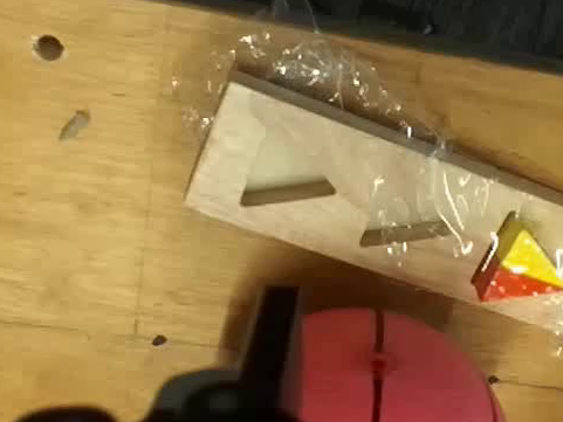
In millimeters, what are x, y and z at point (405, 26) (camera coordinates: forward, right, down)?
(1216, 179, -266)

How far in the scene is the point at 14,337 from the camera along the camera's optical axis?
1.208ft

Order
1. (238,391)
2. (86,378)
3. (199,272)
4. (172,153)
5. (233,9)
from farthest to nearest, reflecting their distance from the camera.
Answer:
(86,378) → (199,272) → (172,153) → (233,9) → (238,391)

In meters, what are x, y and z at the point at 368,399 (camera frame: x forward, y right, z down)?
(0.277, 0.028, 0.061)

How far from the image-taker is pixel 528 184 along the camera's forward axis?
321 mm

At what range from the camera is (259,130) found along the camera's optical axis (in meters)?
0.307

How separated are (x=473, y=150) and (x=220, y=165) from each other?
9.7cm

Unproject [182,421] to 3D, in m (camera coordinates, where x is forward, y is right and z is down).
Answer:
(0.114, -0.013, 0.027)

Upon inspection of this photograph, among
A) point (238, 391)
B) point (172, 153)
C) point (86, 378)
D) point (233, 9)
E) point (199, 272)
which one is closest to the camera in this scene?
point (238, 391)

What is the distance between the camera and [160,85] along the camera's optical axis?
1.041 feet

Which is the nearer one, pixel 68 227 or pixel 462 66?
pixel 462 66

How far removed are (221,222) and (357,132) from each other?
0.231 feet

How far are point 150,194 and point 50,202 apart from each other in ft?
0.124

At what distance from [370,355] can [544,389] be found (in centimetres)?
13.1

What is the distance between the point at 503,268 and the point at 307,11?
0.120 metres

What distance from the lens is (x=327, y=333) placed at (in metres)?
0.299

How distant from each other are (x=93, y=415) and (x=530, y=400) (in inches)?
12.12

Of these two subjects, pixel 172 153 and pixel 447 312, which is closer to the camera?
pixel 172 153

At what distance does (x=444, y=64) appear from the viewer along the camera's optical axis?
1.020ft

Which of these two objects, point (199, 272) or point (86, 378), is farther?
point (86, 378)

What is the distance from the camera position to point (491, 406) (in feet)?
0.966

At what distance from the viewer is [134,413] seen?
1.269ft

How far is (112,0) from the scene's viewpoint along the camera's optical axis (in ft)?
0.995
